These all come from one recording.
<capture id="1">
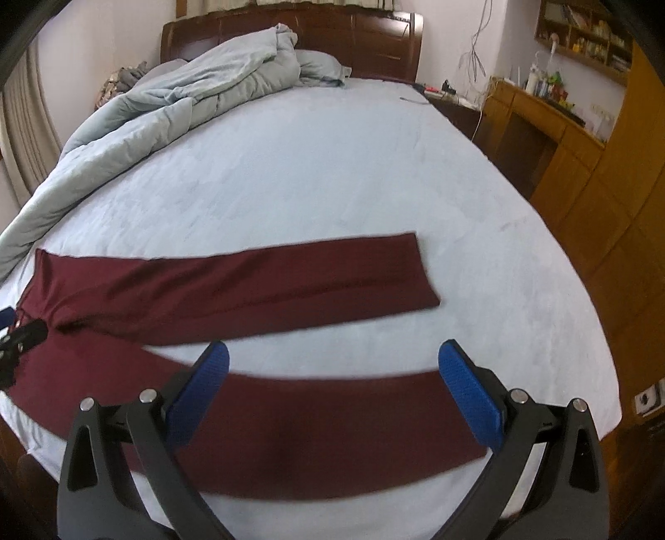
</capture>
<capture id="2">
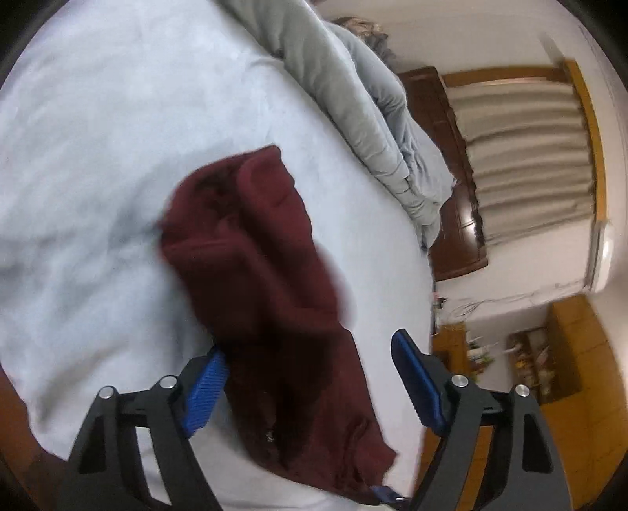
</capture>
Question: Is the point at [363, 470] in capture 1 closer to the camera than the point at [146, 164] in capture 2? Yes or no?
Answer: no

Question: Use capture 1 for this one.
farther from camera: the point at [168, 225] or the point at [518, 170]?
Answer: the point at [518, 170]

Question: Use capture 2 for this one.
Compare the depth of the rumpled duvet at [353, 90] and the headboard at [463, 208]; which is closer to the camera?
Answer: the rumpled duvet

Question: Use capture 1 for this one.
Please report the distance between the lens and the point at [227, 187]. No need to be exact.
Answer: ~53 cm

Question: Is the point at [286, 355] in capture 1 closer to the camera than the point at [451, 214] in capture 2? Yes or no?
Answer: yes

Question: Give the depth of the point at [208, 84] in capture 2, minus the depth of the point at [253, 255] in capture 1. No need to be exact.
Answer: -21 cm

